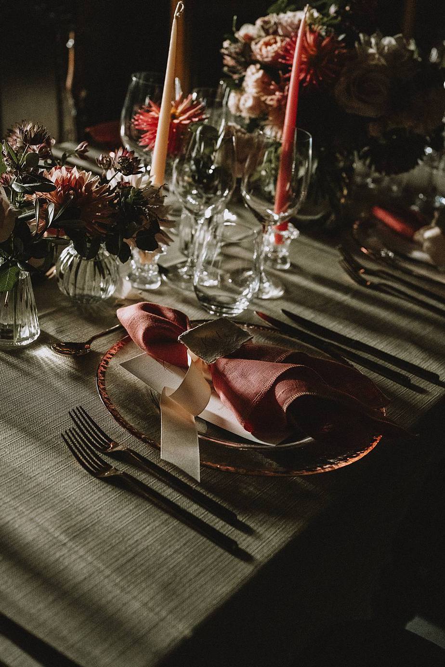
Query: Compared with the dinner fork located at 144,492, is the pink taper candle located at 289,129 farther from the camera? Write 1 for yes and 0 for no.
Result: 1
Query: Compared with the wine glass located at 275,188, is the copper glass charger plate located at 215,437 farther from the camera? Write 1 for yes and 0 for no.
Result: 0
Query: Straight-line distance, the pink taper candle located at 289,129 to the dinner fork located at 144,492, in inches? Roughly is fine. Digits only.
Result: 23
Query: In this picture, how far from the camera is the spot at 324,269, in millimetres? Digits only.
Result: 1363
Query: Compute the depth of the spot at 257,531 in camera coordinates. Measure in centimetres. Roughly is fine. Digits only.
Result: 84
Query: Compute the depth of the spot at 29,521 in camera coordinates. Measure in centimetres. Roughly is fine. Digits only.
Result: 82
